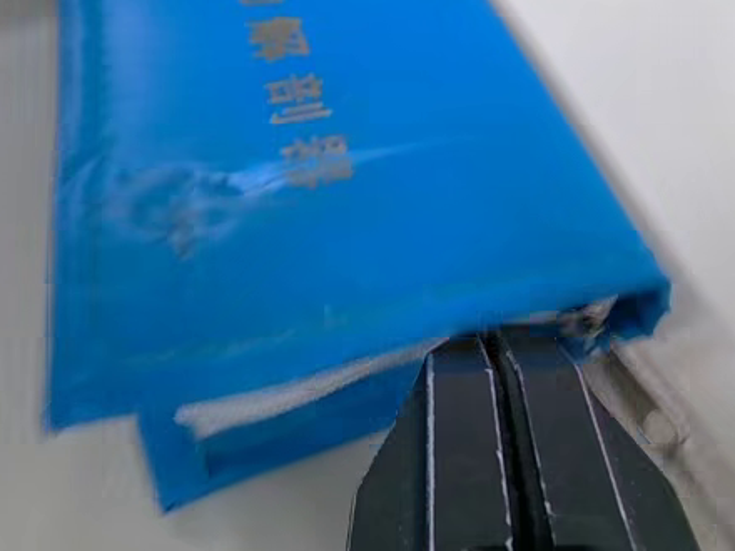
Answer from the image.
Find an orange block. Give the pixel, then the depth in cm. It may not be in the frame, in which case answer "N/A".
N/A
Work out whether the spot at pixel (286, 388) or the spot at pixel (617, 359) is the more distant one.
The spot at pixel (617, 359) is farther.
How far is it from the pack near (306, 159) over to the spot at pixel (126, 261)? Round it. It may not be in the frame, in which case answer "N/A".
Approximately 3 centimetres.
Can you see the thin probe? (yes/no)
No
